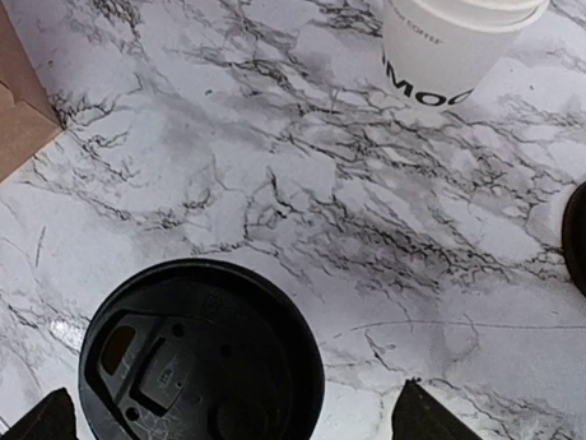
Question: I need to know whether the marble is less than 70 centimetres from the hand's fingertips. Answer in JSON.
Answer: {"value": true}

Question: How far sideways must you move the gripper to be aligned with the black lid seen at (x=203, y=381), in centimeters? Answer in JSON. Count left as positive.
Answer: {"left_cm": 1.0}

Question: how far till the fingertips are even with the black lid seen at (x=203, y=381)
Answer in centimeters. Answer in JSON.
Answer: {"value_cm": 3.0}

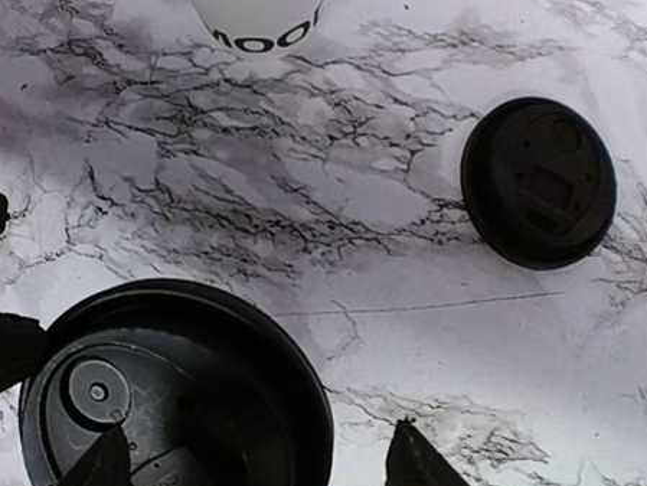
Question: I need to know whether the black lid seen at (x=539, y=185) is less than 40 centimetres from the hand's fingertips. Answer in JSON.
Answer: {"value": true}

